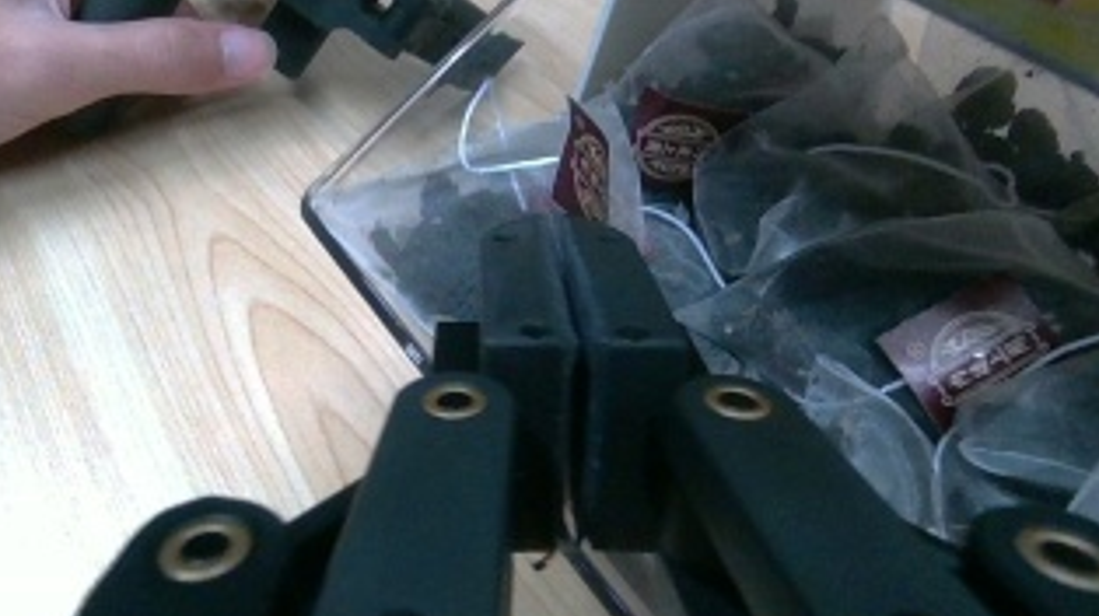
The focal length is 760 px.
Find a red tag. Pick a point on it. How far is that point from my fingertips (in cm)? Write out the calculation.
Where the fingertips would meet: at (534, 292), depth ≈ 11.2 cm
Red tag: at (978, 337), depth ≈ 10.6 cm
Ahead = object depth − fingertip depth = 10.6 − 11.2 = -0.6 cm
Right of the fingertips ≈ 6.2 cm
Down from the fingertips ≈ 0.6 cm
Total distance = √(ahead² + right² + down²) = √((-0.6)² + 6.2² + 0.6²) = 6.3 cm
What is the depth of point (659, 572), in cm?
7.7
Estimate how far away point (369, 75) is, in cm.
27.8
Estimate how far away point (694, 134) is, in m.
0.137
